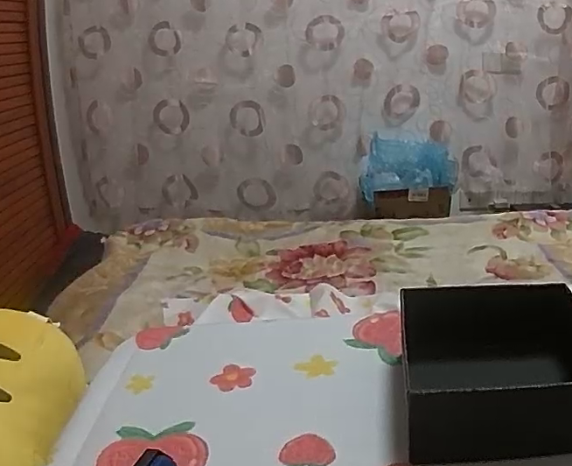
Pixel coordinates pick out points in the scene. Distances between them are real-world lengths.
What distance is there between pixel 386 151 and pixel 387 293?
3.785 feet

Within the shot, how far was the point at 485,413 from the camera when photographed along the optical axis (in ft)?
0.888

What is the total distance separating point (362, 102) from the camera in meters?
2.148

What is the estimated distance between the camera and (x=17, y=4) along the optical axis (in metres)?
1.094

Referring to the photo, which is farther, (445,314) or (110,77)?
(110,77)

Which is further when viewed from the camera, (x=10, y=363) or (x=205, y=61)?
(x=205, y=61)

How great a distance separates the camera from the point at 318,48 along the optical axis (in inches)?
82.04

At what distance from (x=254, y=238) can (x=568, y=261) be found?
32.99 inches

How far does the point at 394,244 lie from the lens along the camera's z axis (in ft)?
4.470

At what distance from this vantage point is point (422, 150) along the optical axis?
2.140 m

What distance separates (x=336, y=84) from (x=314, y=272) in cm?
110.8

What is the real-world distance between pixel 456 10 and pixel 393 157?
2.198 ft

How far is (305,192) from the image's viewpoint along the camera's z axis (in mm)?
2271

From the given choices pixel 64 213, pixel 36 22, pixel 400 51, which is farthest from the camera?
pixel 400 51

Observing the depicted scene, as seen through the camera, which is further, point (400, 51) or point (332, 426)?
point (400, 51)

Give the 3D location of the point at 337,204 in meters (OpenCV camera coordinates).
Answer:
(0.215, -0.121, 2.284)

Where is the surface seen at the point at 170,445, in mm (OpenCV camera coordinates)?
(-83, 139, 339)

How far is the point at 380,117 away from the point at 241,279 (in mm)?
1170

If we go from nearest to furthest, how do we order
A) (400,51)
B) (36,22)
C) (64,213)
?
1. (36,22)
2. (64,213)
3. (400,51)

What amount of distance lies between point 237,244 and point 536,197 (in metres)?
1.397

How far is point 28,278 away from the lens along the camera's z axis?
44.99 inches

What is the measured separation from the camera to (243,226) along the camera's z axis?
1559 millimetres

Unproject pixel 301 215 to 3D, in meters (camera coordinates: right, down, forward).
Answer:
(0.064, -0.073, 2.307)
